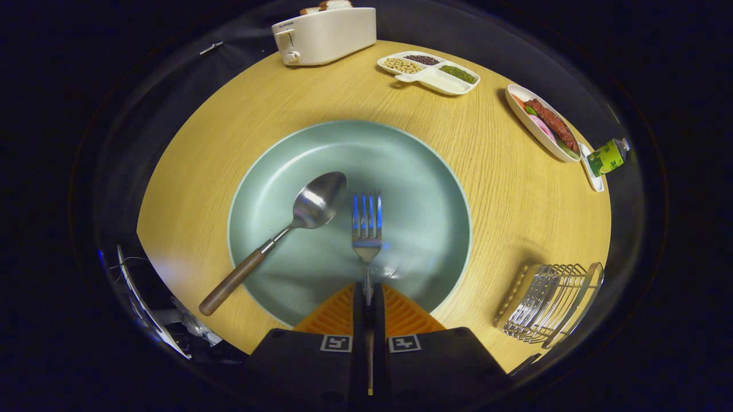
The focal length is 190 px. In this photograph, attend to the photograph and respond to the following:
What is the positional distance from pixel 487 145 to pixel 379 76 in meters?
0.197

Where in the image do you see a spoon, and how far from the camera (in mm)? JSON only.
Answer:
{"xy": [298, 220], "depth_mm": 152}

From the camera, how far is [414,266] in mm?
147

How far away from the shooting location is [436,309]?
0.120 meters

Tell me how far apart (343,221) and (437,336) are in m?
0.122

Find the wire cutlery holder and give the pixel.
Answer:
(550, 306)

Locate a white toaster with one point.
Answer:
(323, 35)

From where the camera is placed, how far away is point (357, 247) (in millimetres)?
149

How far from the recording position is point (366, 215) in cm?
15.5

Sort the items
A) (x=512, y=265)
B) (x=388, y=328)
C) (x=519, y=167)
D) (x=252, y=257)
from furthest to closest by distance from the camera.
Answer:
(x=519, y=167) > (x=512, y=265) > (x=252, y=257) > (x=388, y=328)

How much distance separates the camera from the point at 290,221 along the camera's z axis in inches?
6.09

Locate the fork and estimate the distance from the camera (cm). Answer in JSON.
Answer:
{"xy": [366, 226], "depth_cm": 15.3}

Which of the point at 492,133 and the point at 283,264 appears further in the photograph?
the point at 492,133

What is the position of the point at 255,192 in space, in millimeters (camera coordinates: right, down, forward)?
(-107, -22, 150)

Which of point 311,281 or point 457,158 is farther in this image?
point 457,158

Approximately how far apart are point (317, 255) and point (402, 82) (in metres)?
0.287

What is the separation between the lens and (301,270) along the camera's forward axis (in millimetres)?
147

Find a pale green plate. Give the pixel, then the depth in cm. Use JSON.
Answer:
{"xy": [412, 171], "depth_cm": 16.2}

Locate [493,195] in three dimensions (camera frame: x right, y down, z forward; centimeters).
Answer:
(13.1, -2.2, 16.8)

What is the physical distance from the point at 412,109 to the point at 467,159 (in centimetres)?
9.8

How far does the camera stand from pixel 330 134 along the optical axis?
159 mm

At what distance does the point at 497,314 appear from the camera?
5.51 inches

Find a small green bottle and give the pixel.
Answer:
[608, 157]
